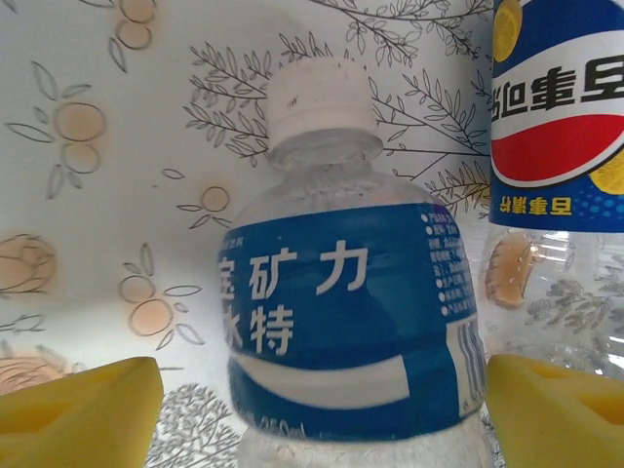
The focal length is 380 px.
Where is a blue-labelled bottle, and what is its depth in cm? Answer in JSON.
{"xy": [358, 370], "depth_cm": 7.2}
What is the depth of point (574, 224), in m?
0.10
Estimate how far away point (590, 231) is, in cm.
9.8
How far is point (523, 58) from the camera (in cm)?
10.8
